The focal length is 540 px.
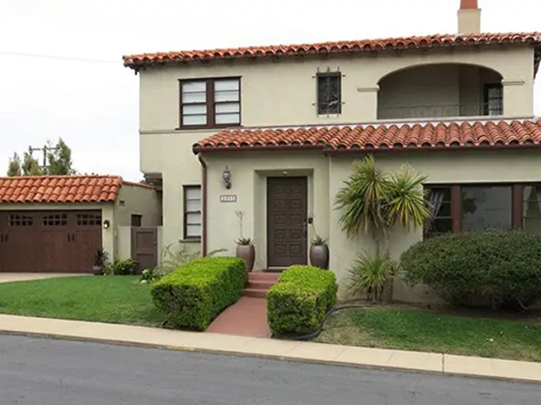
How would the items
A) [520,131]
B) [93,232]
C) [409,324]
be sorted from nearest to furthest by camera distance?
[409,324] → [520,131] → [93,232]

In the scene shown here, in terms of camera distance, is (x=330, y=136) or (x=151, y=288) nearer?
(x=151, y=288)

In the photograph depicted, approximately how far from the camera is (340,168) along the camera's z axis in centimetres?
1231

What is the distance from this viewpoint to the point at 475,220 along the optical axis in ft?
38.1

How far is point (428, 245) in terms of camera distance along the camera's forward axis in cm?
1051

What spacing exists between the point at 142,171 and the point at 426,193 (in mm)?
8307

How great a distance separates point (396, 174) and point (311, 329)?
4.29 metres

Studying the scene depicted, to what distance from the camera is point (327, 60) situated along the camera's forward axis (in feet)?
49.2

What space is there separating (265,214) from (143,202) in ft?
26.0

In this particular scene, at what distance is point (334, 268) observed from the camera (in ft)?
40.0

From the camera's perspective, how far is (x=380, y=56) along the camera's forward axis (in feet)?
48.5

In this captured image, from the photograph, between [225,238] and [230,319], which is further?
[225,238]

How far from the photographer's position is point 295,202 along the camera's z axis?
13.8m

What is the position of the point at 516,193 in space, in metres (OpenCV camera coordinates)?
(5.37, -0.19, 11.43)

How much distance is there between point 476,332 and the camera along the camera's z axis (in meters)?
9.11

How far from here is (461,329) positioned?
9298mm

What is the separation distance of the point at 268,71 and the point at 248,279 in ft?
20.4

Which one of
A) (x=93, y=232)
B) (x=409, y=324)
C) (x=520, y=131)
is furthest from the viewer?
(x=93, y=232)

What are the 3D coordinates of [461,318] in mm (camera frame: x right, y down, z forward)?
(3605, 2193, 9919)

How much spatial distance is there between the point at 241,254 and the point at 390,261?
3525 millimetres

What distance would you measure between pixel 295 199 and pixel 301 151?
1333 millimetres

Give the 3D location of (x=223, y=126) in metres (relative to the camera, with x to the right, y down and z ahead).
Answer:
(-1.33, -2.18, 15.45)

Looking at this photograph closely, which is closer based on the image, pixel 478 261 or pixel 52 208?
pixel 478 261
